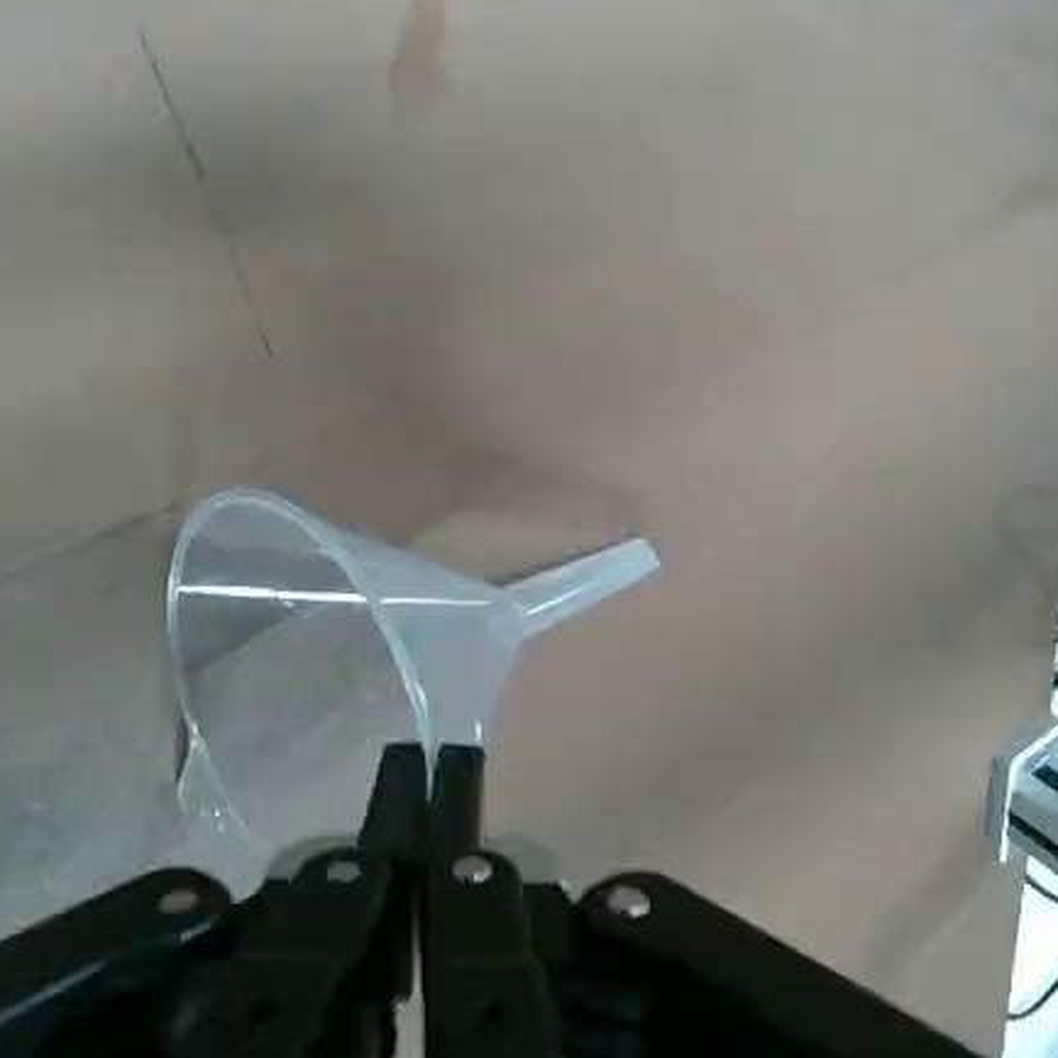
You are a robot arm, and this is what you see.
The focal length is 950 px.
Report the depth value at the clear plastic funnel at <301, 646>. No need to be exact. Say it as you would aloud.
twenty-three centimetres
